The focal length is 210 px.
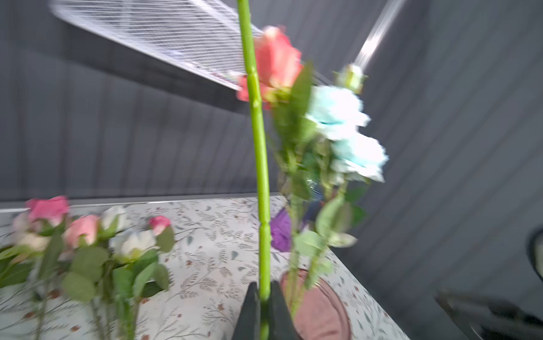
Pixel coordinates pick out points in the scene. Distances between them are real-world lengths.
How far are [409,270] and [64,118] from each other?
0.94 m

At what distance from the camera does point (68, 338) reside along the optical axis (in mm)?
273

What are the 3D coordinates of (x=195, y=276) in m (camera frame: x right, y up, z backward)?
(-0.164, -0.215, -0.436)

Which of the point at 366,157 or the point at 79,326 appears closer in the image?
the point at 366,157

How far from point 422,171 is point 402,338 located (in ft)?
1.46

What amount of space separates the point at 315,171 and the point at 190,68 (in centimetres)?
26.0

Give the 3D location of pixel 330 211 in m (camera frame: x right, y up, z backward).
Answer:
(0.071, -0.047, -0.251)

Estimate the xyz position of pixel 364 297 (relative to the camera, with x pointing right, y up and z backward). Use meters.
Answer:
(0.285, -0.364, -0.638)

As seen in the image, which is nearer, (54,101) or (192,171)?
(54,101)

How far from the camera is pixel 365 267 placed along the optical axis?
741 mm

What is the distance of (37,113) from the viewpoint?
0.35 meters

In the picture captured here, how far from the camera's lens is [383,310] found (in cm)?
63.3

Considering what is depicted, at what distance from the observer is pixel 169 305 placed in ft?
1.21

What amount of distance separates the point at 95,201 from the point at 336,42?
0.79 m

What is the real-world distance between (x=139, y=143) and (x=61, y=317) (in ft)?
1.08

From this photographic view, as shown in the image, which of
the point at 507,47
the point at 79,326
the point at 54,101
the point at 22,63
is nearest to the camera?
the point at 79,326

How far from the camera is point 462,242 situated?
22.53 inches

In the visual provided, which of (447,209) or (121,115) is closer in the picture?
(121,115)

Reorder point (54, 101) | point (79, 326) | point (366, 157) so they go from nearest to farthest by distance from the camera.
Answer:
point (366, 157) → point (79, 326) → point (54, 101)

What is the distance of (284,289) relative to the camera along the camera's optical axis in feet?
0.85

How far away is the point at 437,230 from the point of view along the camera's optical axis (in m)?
0.61

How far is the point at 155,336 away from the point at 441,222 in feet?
2.41

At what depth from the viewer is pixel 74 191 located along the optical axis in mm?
458
